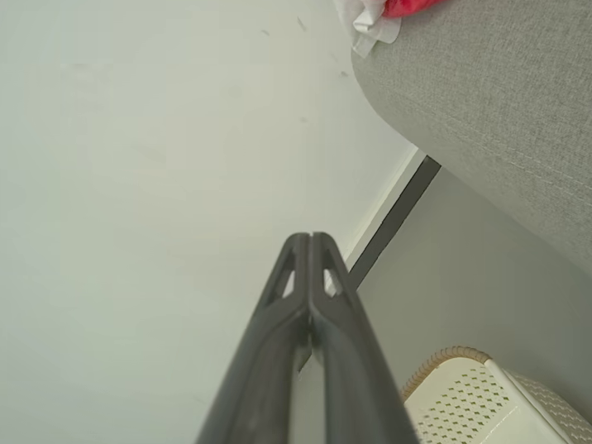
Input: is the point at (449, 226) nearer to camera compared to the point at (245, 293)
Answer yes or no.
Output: Yes.
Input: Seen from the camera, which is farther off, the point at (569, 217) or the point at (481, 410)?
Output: The point at (481, 410).
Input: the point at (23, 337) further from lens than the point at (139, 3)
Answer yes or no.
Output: Yes.
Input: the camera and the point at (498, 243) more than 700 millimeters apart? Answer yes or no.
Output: No.
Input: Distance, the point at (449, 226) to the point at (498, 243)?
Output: 112 millimeters.
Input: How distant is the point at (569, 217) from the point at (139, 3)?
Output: 560 millimeters.
